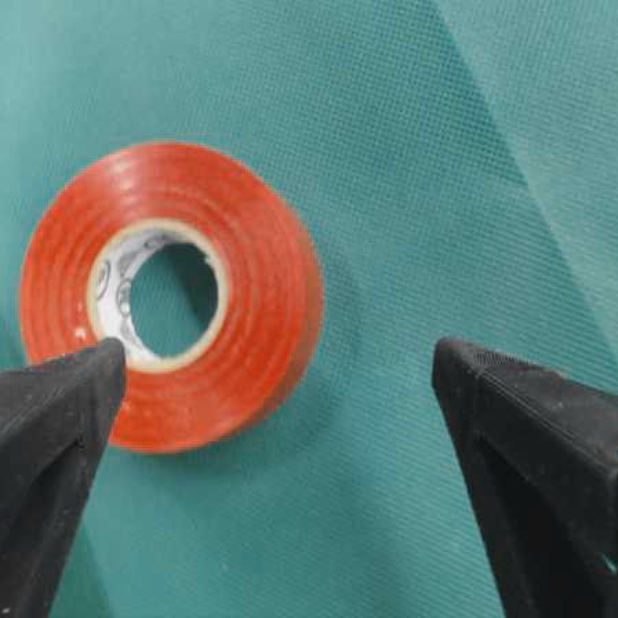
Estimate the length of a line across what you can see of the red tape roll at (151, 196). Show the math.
True span ≈ 7.2 cm
Edges: (65, 187), (277, 403)
Span in the image = √((277 − 65)² + (403 − 187)²) = 303 px
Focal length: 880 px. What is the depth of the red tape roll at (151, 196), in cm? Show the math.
Distance = focal length × true span ÷ span in the image = 880 × 7.2 ÷ 303 = 20.9 cm
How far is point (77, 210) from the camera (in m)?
0.210
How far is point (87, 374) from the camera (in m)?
0.146
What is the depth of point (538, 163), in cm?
20.0
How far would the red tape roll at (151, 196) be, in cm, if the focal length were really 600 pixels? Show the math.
Distance = focal length × true span ÷ span in the image = 600 × 7.2 ÷ 303 = 14.3 cm
